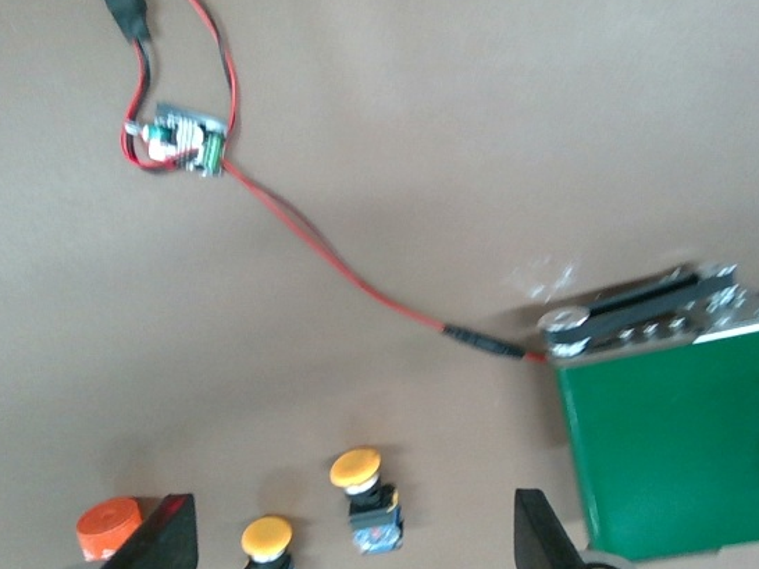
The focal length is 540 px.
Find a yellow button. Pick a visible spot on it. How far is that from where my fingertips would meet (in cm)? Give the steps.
Where the fingertips would meet: at (358, 503), depth ≈ 16.4 cm
Yellow button: at (355, 466), depth ≈ 40.4 cm
Forward = object depth - fingertip depth = 40.4 - 16.4 = 24.0 cm
Right of the fingertips ≈ -1.7 cm
Down from the fingertips ≈ 6.3 cm
Total distance = sqrt(forward^2 + right^2 + down^2) = sqrt(24.0^2 + (-1.7)^2 + 6.3^2) = 24.9 cm
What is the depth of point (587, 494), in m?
0.347
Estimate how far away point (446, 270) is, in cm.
37.4
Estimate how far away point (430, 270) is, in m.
0.375
